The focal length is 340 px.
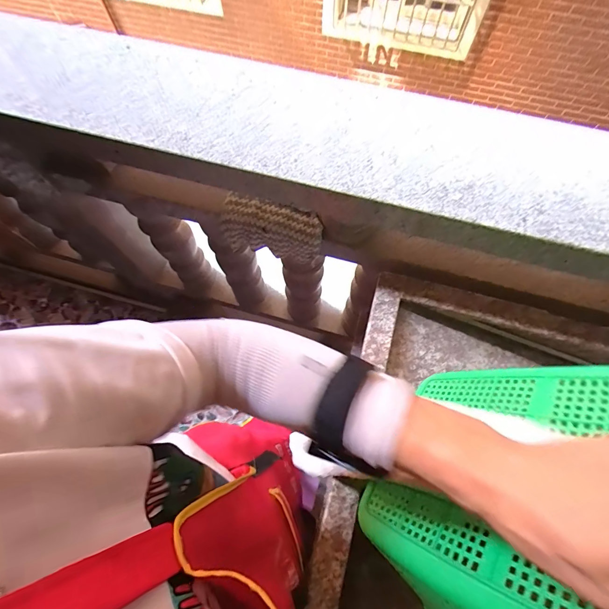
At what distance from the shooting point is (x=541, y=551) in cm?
15.5

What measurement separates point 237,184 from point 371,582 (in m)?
0.72

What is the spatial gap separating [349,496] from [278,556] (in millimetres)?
162

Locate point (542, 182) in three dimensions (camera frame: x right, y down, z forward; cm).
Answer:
(30.5, -15.6, 43.2)

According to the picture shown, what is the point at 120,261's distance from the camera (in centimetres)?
119.7

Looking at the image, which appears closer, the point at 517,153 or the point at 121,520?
the point at 121,520

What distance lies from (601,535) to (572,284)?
0.57 m

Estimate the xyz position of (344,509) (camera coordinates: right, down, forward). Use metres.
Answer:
(0.054, 0.273, 0.449)

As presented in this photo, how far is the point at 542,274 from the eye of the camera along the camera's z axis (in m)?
0.59

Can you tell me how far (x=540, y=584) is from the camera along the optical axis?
212 millimetres

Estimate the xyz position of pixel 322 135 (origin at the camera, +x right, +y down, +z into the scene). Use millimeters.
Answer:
(25, -236, 472)

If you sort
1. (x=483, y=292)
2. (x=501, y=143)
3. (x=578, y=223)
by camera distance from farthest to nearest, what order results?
(x=483, y=292) → (x=501, y=143) → (x=578, y=223)

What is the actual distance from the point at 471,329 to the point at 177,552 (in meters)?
0.55

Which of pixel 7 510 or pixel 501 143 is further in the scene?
pixel 501 143

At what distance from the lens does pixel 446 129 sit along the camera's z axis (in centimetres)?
47.2

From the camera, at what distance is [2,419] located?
0.479ft

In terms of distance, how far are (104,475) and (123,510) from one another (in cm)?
2.5

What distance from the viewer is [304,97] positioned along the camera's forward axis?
50.1 cm

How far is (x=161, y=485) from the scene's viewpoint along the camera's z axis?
0.20 m

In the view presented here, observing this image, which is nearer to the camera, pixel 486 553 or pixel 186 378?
pixel 186 378

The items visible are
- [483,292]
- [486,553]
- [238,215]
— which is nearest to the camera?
[486,553]

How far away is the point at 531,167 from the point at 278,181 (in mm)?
330

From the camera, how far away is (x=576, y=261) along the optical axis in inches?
16.51
